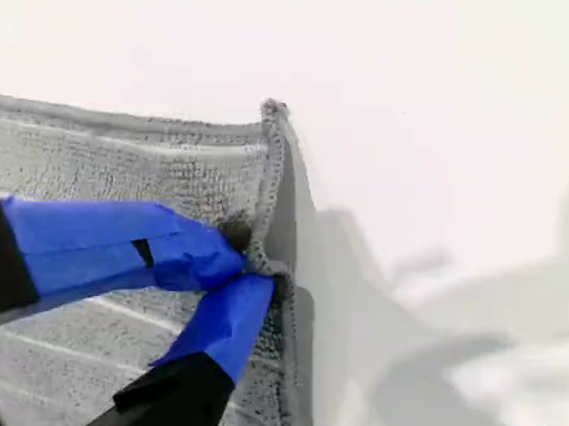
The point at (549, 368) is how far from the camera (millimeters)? 138 millimeters.
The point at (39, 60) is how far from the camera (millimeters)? 184 millimeters.
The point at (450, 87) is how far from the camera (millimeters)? 134 millimeters.
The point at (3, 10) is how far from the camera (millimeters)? 186 millimeters.
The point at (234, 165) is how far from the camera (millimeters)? 150 millimeters.
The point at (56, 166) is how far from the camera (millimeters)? 178 millimeters.
